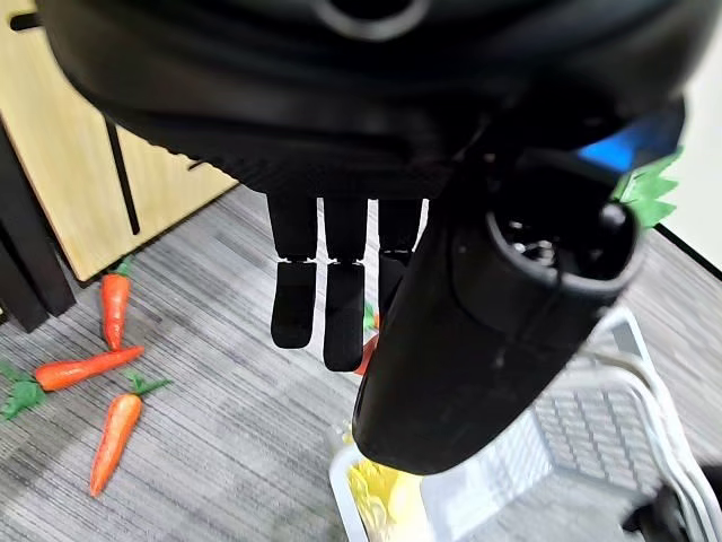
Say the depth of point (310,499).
Close to 24.3in.
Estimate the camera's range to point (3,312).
Depth: 20.3in.
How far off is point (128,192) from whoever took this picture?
Point (128,192) sits about 21.8in away.
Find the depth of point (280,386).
27.3in, roughly.
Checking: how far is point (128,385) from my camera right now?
23.4in.
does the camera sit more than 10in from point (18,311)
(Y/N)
Y
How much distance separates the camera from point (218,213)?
Estimated at 33.2in.
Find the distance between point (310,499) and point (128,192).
approx 23.9in
